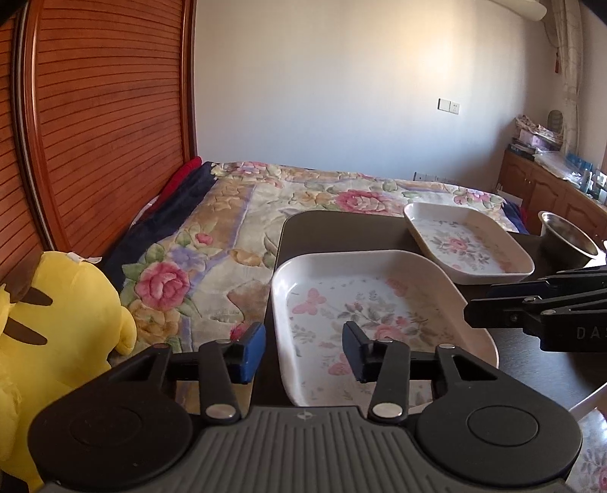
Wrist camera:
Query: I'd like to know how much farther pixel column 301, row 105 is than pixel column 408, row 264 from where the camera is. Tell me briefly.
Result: 1.471 meters.
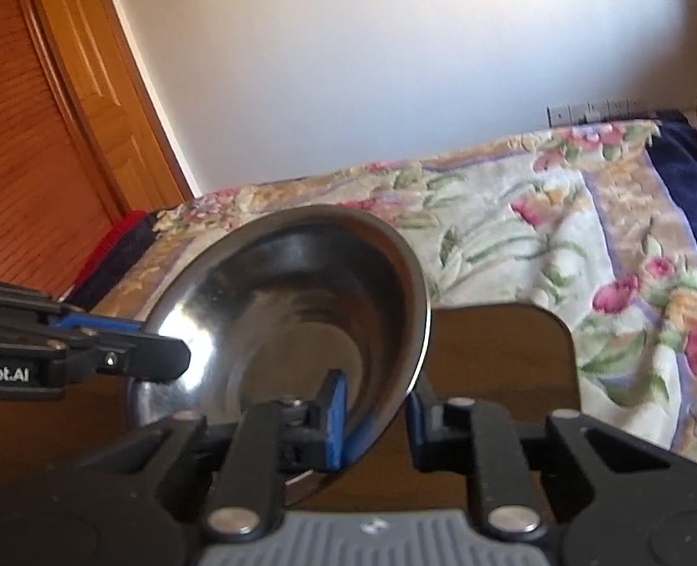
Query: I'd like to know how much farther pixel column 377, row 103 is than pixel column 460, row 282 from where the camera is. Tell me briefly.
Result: 1.103 meters.
